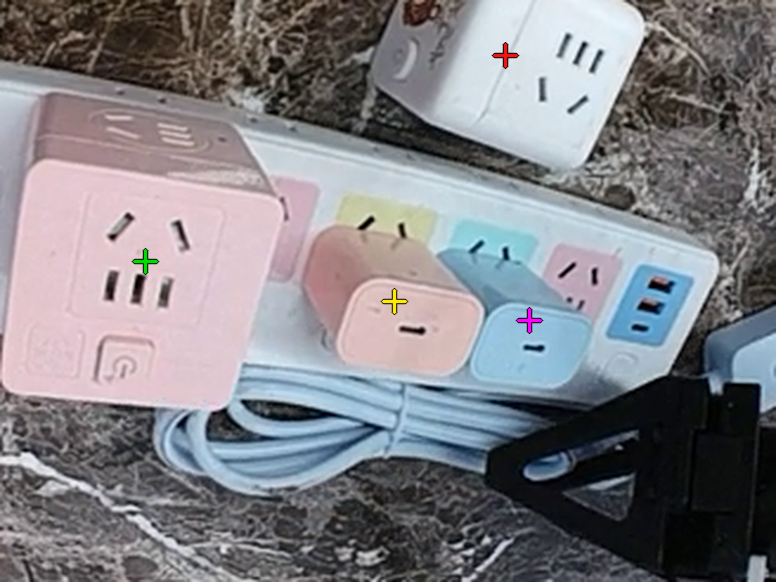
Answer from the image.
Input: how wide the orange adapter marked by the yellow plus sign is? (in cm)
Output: Approx. 5.3 centimetres.
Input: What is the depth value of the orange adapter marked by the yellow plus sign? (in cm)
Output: Approx. 22.0 centimetres.
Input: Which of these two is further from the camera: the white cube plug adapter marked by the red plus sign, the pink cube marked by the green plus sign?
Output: The white cube plug adapter.
